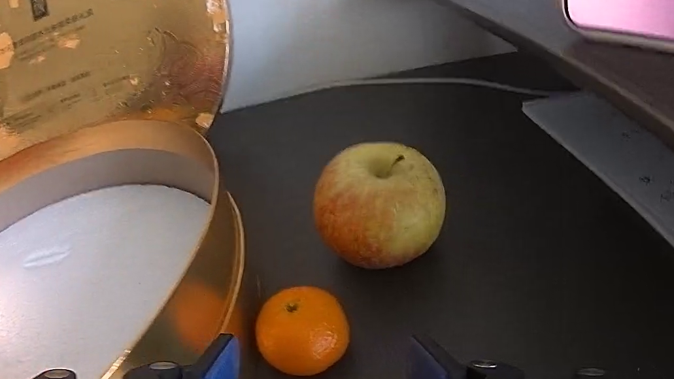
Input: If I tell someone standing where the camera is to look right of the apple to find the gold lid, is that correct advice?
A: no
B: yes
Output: A
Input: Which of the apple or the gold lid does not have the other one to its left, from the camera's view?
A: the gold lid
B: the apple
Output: A
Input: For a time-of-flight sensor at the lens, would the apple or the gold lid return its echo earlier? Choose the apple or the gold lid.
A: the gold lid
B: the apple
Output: B
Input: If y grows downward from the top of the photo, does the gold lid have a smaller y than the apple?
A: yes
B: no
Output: A
